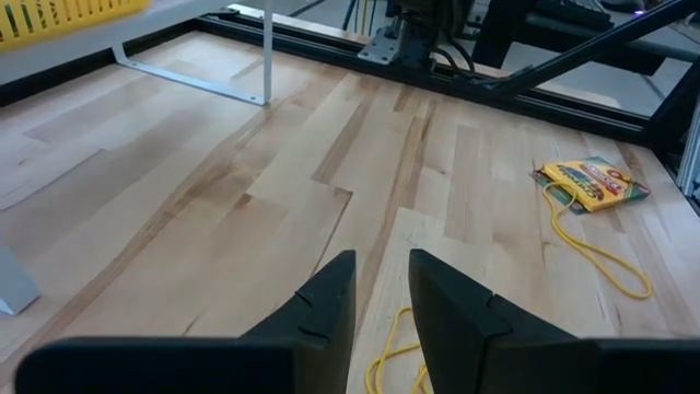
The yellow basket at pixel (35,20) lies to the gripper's left.
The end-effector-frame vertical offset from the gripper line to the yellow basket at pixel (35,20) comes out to 3 in up.
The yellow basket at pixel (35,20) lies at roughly 6 in from the camera.
